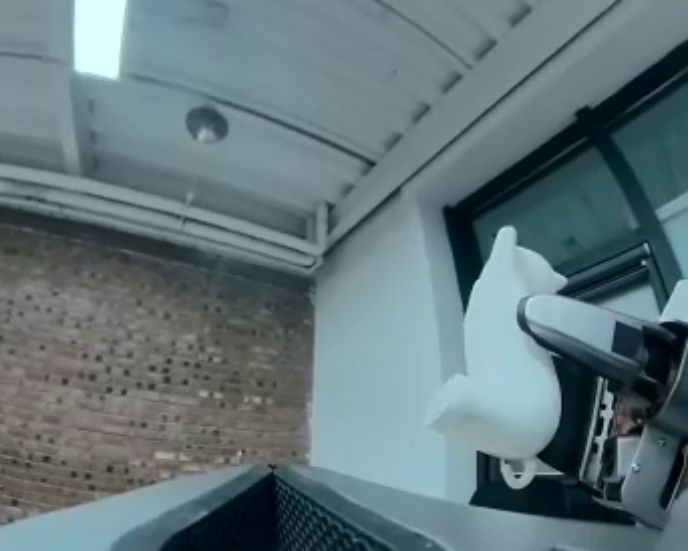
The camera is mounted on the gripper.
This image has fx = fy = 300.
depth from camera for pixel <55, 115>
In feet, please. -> roughly 4.0ft
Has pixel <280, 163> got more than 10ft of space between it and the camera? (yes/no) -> no
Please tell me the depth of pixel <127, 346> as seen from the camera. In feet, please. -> roughly 4.8ft
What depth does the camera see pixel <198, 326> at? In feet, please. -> roughly 5.9ft
